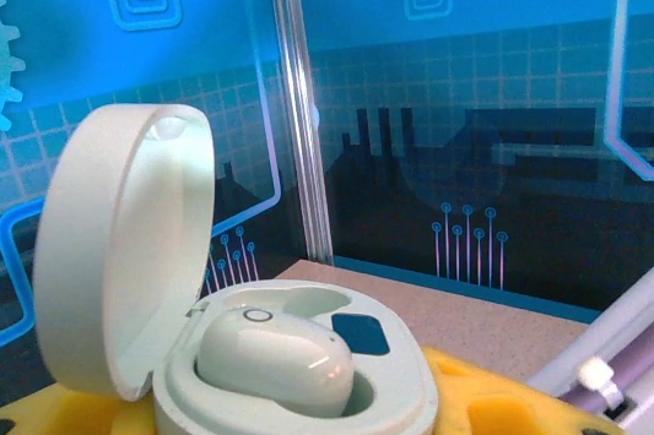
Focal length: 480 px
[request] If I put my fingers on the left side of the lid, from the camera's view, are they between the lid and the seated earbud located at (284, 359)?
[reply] no
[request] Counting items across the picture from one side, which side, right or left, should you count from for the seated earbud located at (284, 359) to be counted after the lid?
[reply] left
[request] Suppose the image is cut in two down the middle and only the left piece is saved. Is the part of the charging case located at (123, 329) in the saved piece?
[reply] yes
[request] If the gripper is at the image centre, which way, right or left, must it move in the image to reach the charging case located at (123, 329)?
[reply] left
